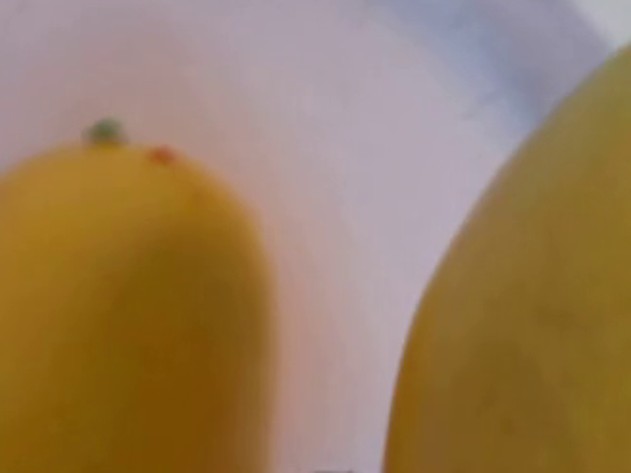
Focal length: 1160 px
**What's the extra depth of the pink plate at (226, 43) beyond pixel (568, 431)?
A. 13 centimetres B. 26 centimetres C. 18 centimetres**
A

**Compared with pixel (464, 468), is pixel (54, 118) closer to the camera?
A. Yes B. No**
B

**Say how far pixel (526, 97) is from the pink plate at (226, 43).
A. 5 centimetres B. 8 centimetres C. 4 centimetres D. 2 centimetres**
A

**Need depth of pixel (179, 135) from the camera.
A. 31 centimetres B. 21 centimetres C. 10 centimetres D. 15 centimetres**
B

**the depth at pixel (516, 435)?
A. 8 centimetres B. 17 centimetres**
A

**Give me the range from the camera to pixel (526, 97).
A. 14 centimetres B. 21 centimetres**
B

**If I'm looking through this camera, how far away is pixel (391, 348)?
A. 63 centimetres B. 37 centimetres C. 21 centimetres**
C

